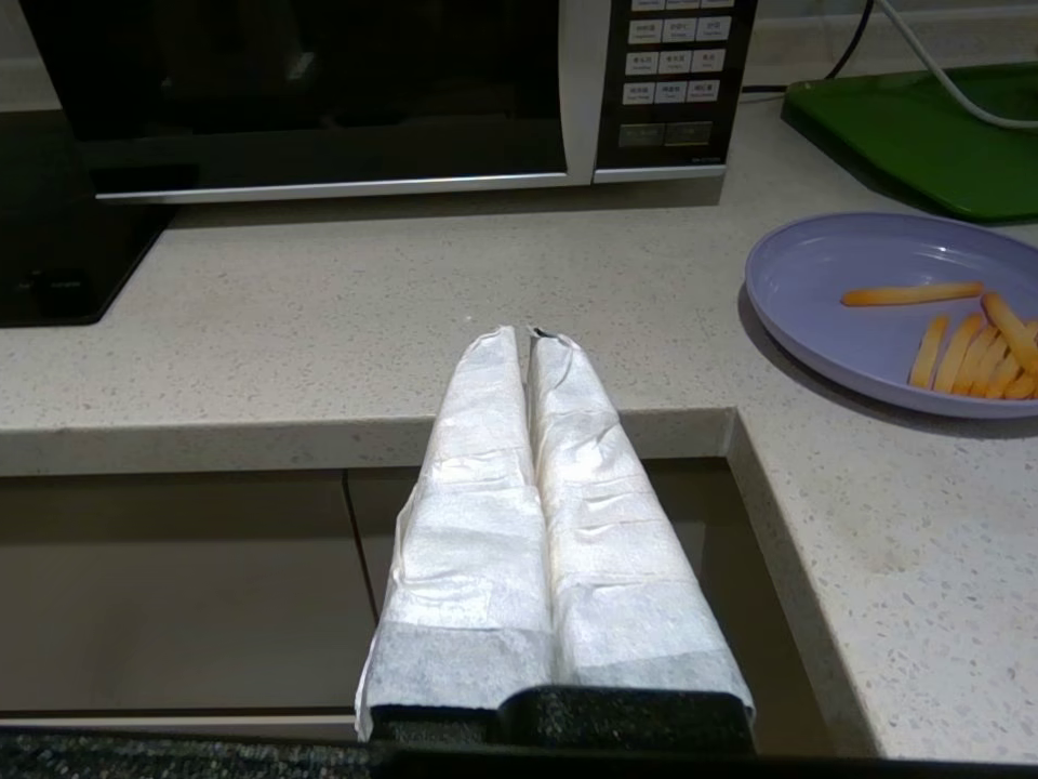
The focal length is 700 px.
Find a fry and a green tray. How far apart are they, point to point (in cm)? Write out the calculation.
Fry: at (881, 295), depth: about 43.3 cm
Green tray: at (963, 169), depth: about 56.1 cm
Difference across the image: about 19.1 cm
Depth difference = 56.1 - 43.3 = 12.8 cm
Straight-line distance = sqrt(difference across the image^2 + depth difference^2) = sqrt(19.1^2 + 12.8^2) = 23.0 cm
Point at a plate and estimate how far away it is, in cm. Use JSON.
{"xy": [838, 252], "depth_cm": 46.3}
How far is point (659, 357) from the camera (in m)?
0.411
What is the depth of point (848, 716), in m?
0.262
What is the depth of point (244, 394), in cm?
41.3
